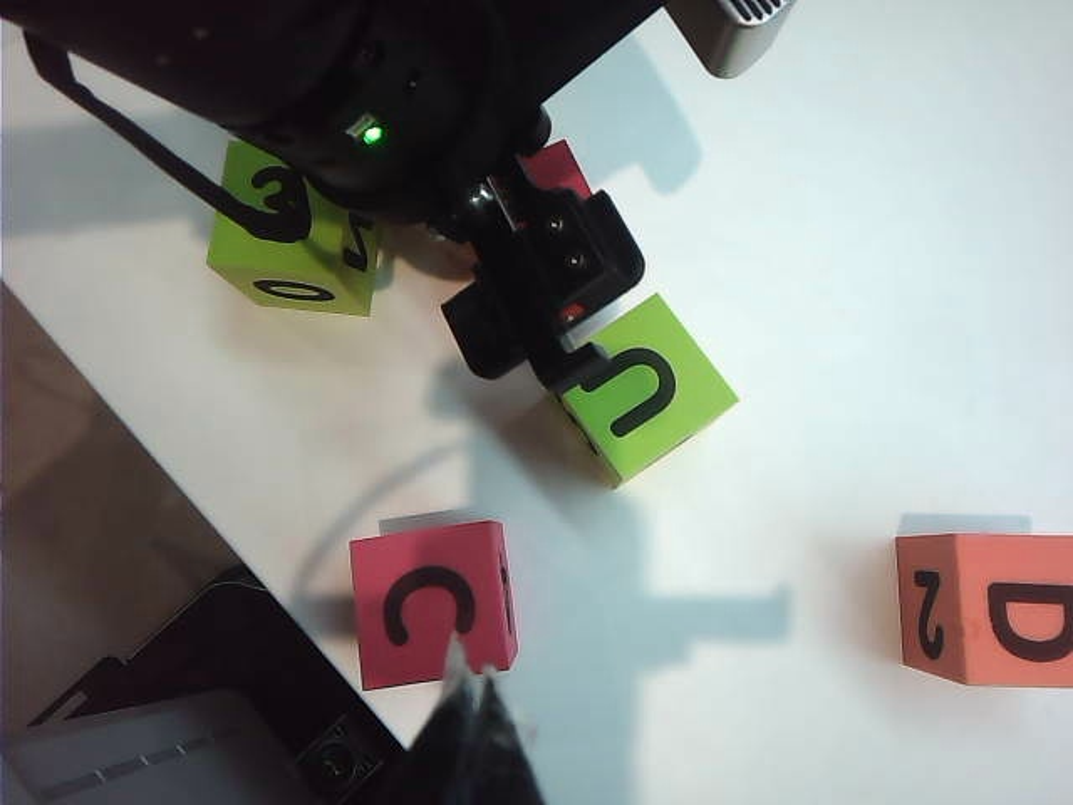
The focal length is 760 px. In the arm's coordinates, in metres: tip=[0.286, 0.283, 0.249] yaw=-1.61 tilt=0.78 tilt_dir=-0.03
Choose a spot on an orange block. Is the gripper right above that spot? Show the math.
Orange block: at (984, 599)
Going straight down, the gripper lands at: (537, 616)
Gap right in the picture ~ 0.153 m
Gap up in the picture ~ 0.011 m
Picture right, in the arm's axes = (cos(yaw), sin(yaw)) = (cos(-1.61), sin(-1.61)) = (-0.039, -0.999)
Picture up, in the arm's axes = (-sin(yaw), cos(yaw)) = (0.999, -0.039)
Move = gap right * picture right + gap up * picture up = 0.153 * (-0.039, -0.999) + 0.011 * (0.999, -0.039) = (0.005, -0.153) m
Goal = tip + move = (0.286, 0.283) + (0.005, -0.153) = (0.291, 0.130) m
Distance to move = sqrt(0.005**2 + (-0.153)**2) = 0.153 m
Lined up (within 0.02 m)? 0.153 >= 0.02, so no
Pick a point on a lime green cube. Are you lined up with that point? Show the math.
Lime green cube: at (322, 272)
Going straight down, the gripper lands at: (537, 616)
Gap right in the picture ~ -0.082 m
Gap up in the picture ~ 0.126 m
Picture right, in the arm's axes = (cos(yaw), sin(yaw)) = (cos(-1.61), sin(-1.61)) = (-0.039, -0.999)
Picture up, in the arm's axes = (-sin(yaw), cos(yaw)) = (0.999, -0.039)
Move = gap right * picture right + gap up * picture up = -0.082 * (-0.039, -0.999) + 0.126 * (0.999, -0.039) = (0.129, 0.077) m
Goal = tip + move = (0.286, 0.283) + (0.129, 0.077) = (0.415, 0.360) m
Distance to move = sqrt(0.129**2 + 0.077**2) = 0.150 m
Lined up (within 0.02 m)? 0.150 >= 0.02, so no
